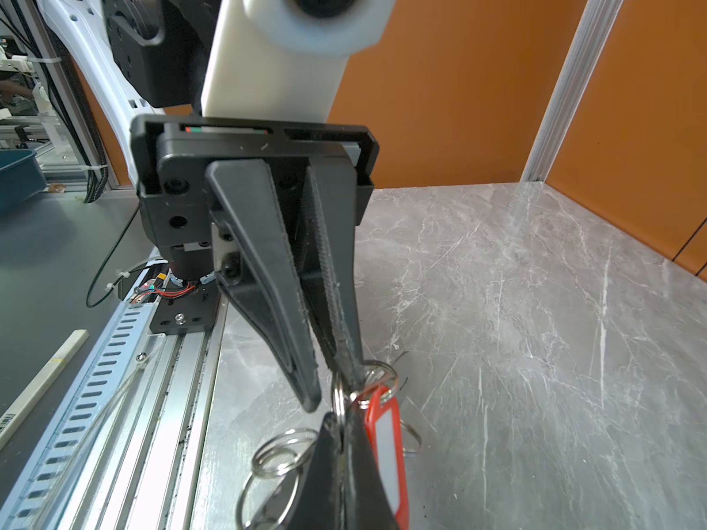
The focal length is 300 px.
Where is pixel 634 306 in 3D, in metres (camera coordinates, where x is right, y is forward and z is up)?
(0.384, 0.425, -0.052)

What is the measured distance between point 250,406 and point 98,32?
14.46 inches

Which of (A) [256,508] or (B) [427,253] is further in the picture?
(B) [427,253]

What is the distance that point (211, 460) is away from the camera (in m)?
0.249

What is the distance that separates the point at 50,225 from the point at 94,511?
1.586 feet

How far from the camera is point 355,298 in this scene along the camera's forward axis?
10.3 cm

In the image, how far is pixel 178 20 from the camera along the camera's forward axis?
0.539 ft

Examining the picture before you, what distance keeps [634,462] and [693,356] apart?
7.38 inches

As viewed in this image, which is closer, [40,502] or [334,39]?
[334,39]

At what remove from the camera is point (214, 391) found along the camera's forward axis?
294 millimetres

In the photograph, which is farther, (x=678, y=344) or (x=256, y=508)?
(x=678, y=344)

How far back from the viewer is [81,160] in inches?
22.04

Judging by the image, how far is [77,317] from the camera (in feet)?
1.148

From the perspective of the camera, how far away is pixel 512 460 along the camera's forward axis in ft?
0.872

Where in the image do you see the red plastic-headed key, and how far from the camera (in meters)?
(382, 431), 0.094 meters

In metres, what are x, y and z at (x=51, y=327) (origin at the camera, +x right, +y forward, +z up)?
(-0.353, 0.335, -0.069)

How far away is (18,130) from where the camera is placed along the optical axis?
82.4 cm

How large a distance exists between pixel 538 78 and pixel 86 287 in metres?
0.918
